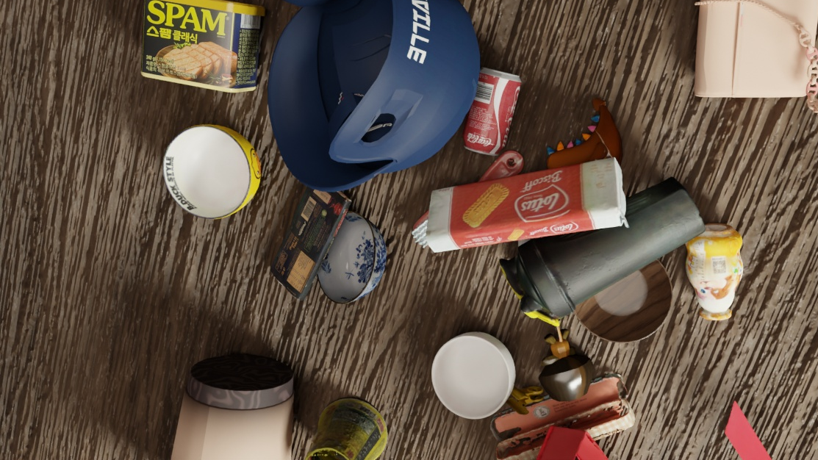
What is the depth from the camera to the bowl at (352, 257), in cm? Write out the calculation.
Edges: (373, 224), (334, 302)
Actual span parallel to the image plane ≈ 11.0 cm
Apparent span = sqrt((373 - 334)^2 + (302 - 224)^2) = 87 px
Focal length ≈ 670 px
Depth = focal length * actual span / apparent span = 670 * 11.0 / 87 = 84.7 cm
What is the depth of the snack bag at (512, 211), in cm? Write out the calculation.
Edges: (426, 220), (623, 190)
Actual span parallel to the image plane ≈ 22.4 cm
Apparent span = sqrt((623 - 426)^2 + (220 - 190)^2) = 199 px
Depth = focal length * actual span / apparent span = 670 * 22.4 / 199 = 75.4 cm
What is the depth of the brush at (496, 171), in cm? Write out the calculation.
Edges: (412, 239), (521, 154)
Actual span parallel to the image plane ≈ 17.0 cm
Apparent span = sqrt((521 - 412)^2 + (239 - 154)^2) = 138 px
Depth = focal length * actual span / apparent span = 670 * 17.0 / 138 = 82.5 cm
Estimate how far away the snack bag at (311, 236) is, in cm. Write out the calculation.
Edges: (341, 192), (291, 293)
Actual span parallel to the image plane ≈ 14.5 cm
Apparent span = sqrt((341 - 291)^2 + (293 - 192)^2) = 113 px
Depth = focal length * actual span / apparent span = 670 * 14.5 / 113 = 86.0 cm
